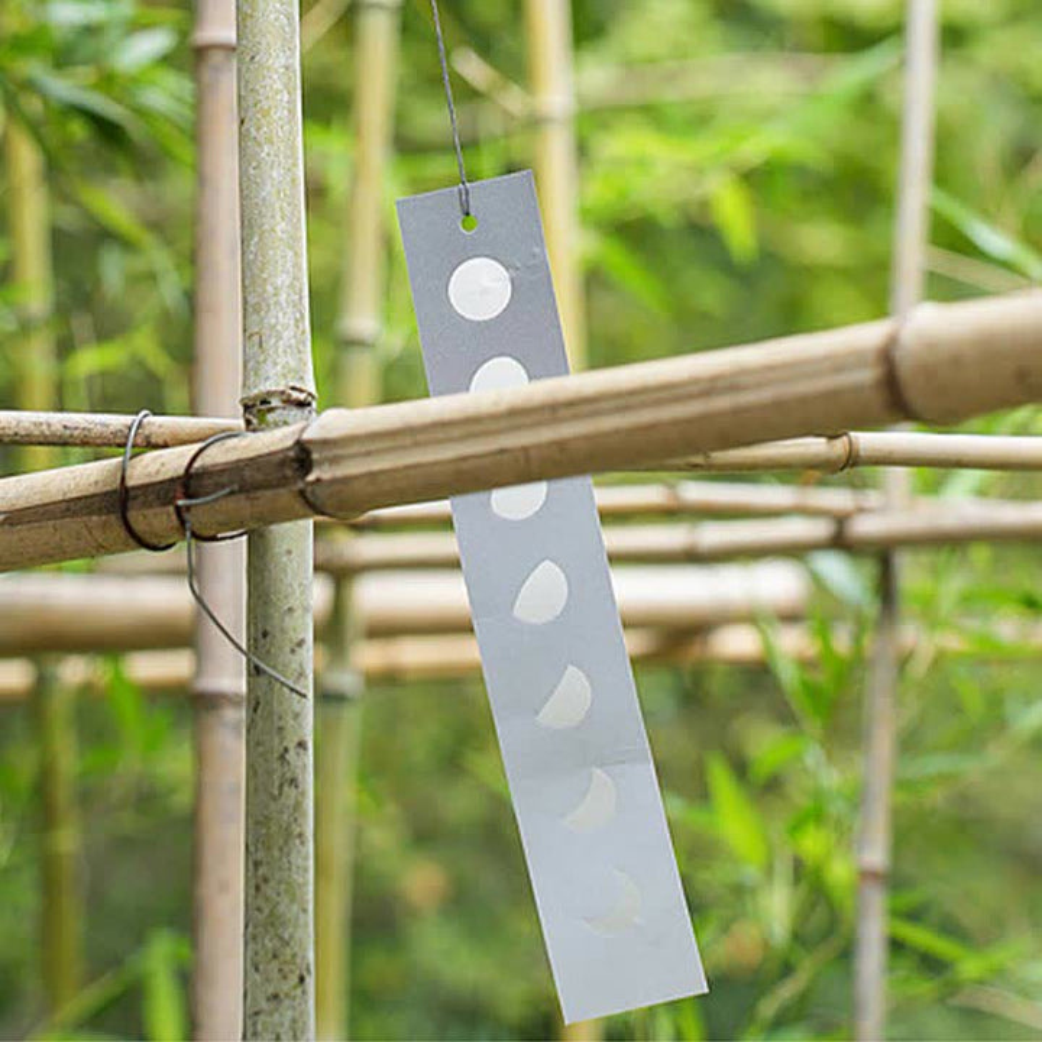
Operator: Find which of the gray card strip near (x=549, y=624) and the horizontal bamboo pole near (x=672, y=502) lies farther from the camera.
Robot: The horizontal bamboo pole
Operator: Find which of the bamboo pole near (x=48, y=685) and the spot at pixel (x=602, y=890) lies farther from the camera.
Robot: The bamboo pole near (x=48, y=685)
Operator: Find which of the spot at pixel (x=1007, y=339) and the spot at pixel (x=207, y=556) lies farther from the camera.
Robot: The spot at pixel (x=207, y=556)
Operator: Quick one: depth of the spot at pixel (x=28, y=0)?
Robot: 78.6 cm
